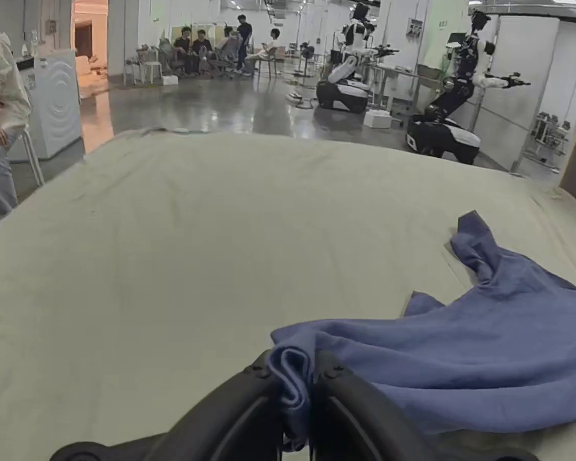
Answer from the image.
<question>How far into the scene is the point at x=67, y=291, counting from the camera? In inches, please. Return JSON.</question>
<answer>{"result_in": 12.3}</answer>
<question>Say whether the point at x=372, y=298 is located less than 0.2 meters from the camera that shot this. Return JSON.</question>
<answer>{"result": false}</answer>
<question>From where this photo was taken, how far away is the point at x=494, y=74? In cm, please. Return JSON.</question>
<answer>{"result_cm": 249.2}</answer>
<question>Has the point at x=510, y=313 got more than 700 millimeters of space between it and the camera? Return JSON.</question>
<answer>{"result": false}</answer>
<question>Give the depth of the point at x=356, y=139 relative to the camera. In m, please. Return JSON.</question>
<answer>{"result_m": 2.705}</answer>
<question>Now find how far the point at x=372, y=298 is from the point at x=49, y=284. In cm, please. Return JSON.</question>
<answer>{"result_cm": 44.9}</answer>
